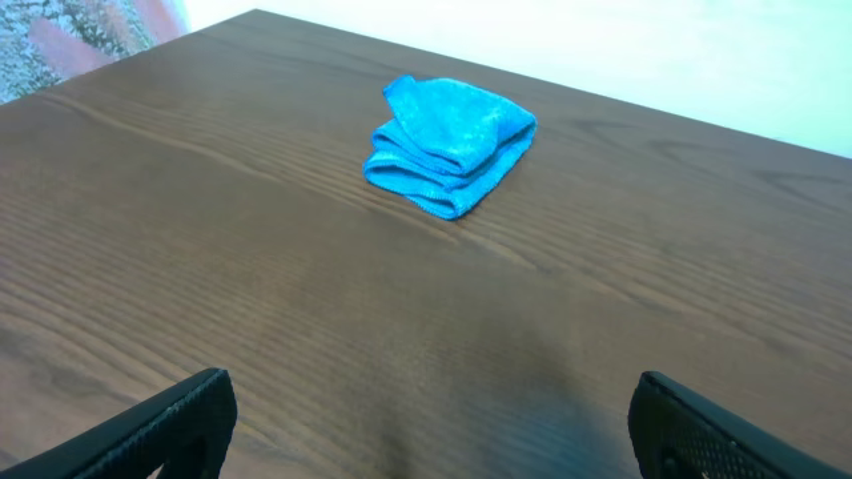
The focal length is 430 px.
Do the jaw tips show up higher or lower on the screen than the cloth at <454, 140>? Lower.
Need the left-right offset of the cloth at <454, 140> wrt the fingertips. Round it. Right: 2 centimetres.
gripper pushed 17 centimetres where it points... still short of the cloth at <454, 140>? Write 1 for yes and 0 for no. 1
